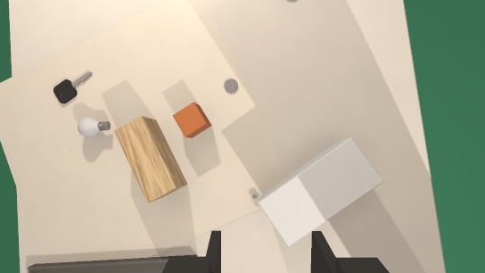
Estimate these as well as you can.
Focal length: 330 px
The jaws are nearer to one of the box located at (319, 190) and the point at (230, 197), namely the box located at (319, 190).
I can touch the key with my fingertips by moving 25.5 centimetres left, 7.7 centimetres up and 32.2 centimetres forward.
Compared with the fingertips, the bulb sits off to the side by 20.9 centimetres left.
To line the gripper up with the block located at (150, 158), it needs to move 12.2 centimetres left.
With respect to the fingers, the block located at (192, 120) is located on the left.
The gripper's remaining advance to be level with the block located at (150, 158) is 24.4 centimetres.
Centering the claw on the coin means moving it 2.7 centimetres left and 8.1 centimetres up.
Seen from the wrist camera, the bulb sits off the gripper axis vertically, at 2.7 centimetres up.
